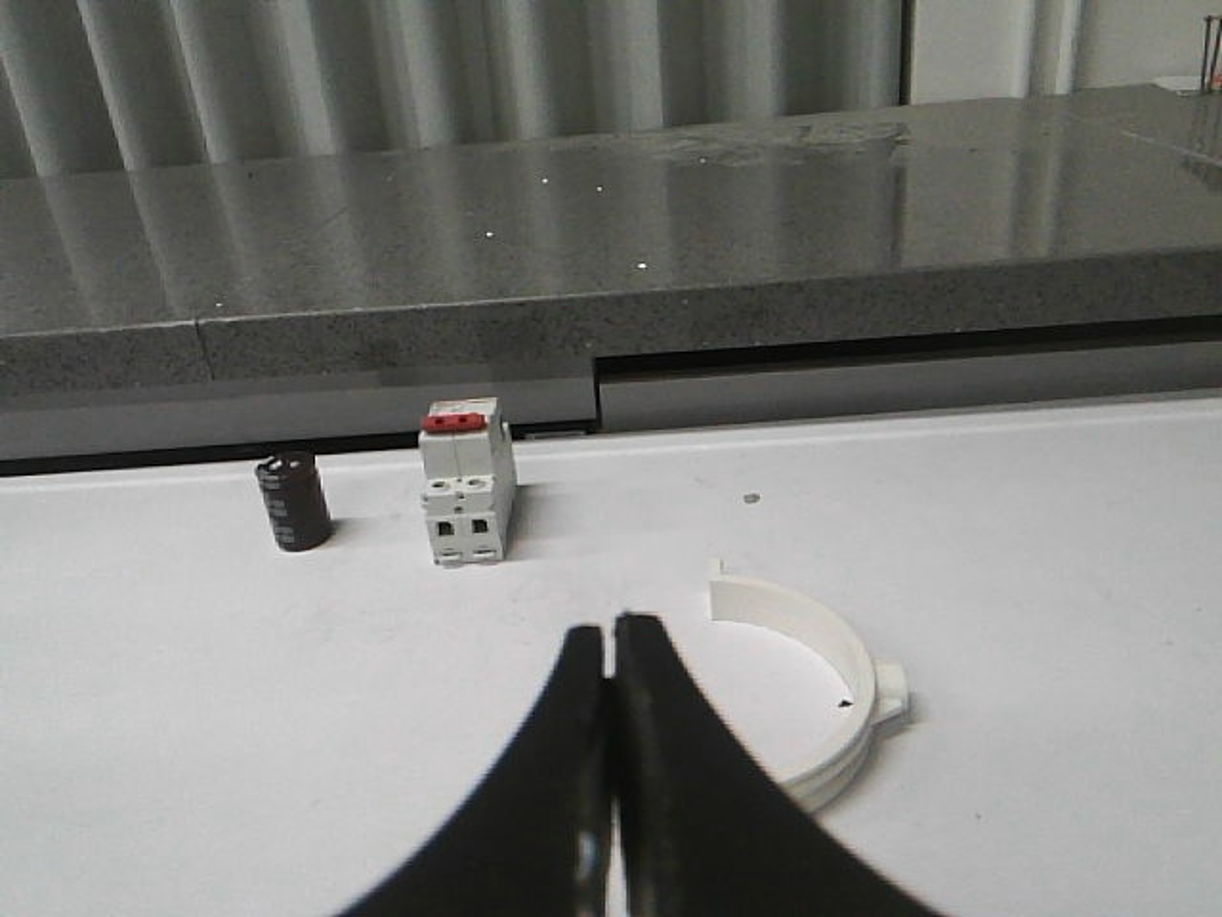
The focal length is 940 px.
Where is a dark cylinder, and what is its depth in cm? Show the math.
Location: (291, 486)
Edges: (282, 454), (306, 548)
Size in the image = √((306 − 282)² + (548 − 454)²) = 97 px
Physical size ≈ 5.2 cm
Depth = focal length × physical size / size in the image = 940 × 5.2 / 97 = 50.4 cm
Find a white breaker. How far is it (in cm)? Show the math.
Location: (464, 438)
Edges: (463, 399), (474, 563)
Size in the image = √((474 − 463)² + (563 − 399)²) = 164 px
Physical size ≈ 8.4 cm
Depth = focal length × physical size / size in the image = 940 × 8.4 / 164 = 48.1 cm
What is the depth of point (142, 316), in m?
0.569
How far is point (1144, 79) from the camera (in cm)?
107.4
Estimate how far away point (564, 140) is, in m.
1.054
